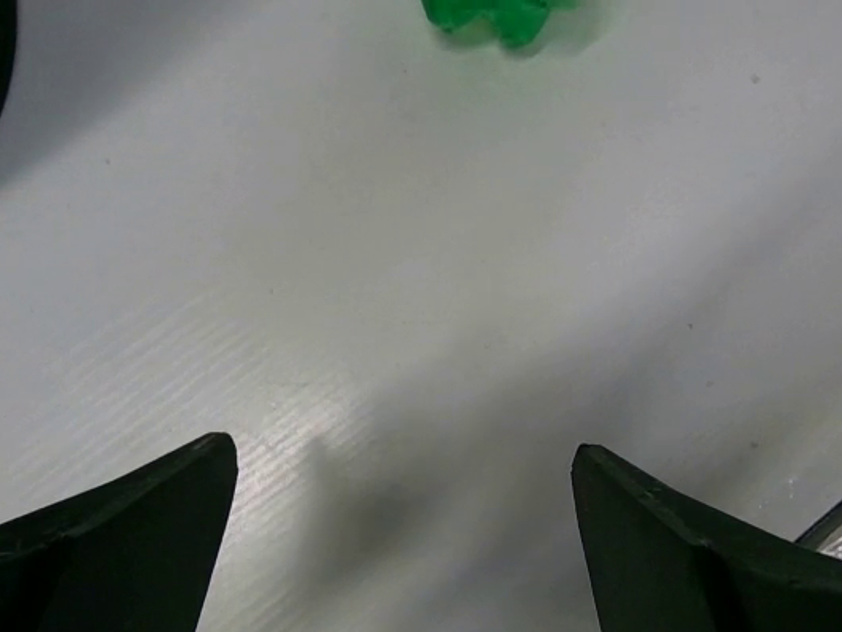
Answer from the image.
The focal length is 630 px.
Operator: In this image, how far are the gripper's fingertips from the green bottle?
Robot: 159 millimeters.
